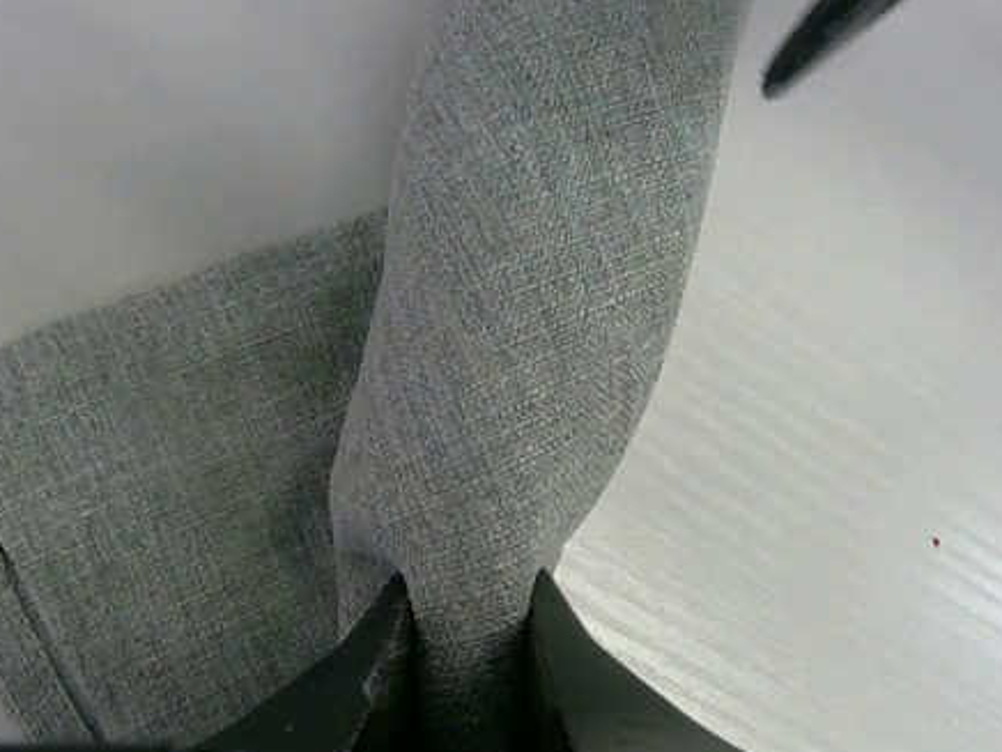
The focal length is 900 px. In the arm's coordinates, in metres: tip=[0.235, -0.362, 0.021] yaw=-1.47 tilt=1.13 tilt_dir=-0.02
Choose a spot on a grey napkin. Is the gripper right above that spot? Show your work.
Grey napkin: at (210, 461)
Going straight down, the gripper lands at: (464, 590)
Gap right in the picture ≈ -0.042 m
Gap up in the picture ≈ 0.022 m
Picture right, in the arm's axes = (cos(yaw), sin(yaw)) = (cos(-1.47), sin(-1.47)) = (0.101, -0.995)
Picture up, in the arm's axes = (-sin(yaw), cos(yaw)) = (0.995, 0.101)
Move = gap right × picture right + gap up × picture up = -0.042 × (0.101, -0.995) + 0.022 × (0.995, 0.101) = (0.018, 0.044) m
Target = tip + move = (0.235, -0.362) + (0.018, 0.044) = (0.253, -0.318) m
Length of the move = √(0.018² + 0.044²) = 0.048 m
Lined up (within 0.02 m)? 0.048 ≥ 0.02, so no
